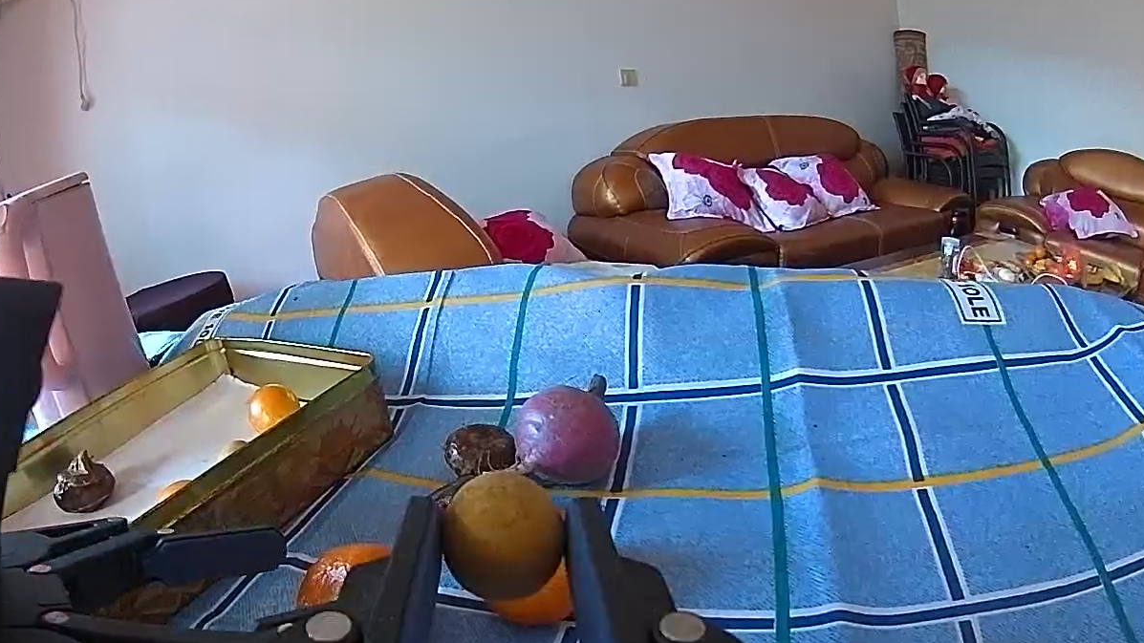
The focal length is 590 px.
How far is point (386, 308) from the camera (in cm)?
44.4
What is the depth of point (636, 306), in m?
0.36
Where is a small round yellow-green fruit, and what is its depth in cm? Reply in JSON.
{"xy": [504, 531], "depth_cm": 11.2}
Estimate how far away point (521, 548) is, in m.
0.11
